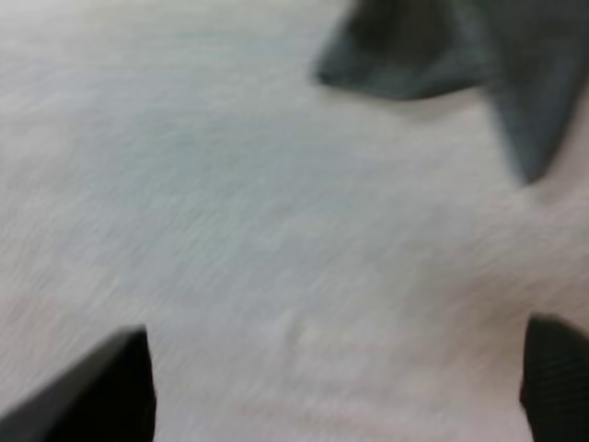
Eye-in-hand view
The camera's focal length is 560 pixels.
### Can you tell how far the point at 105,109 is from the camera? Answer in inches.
18.9 inches.

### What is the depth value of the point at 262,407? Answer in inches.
14.5 inches.

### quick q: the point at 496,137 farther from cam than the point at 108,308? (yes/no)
No.

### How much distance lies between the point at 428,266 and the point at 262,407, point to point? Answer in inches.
5.6 inches.

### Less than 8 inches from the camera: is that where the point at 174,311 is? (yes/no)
No.

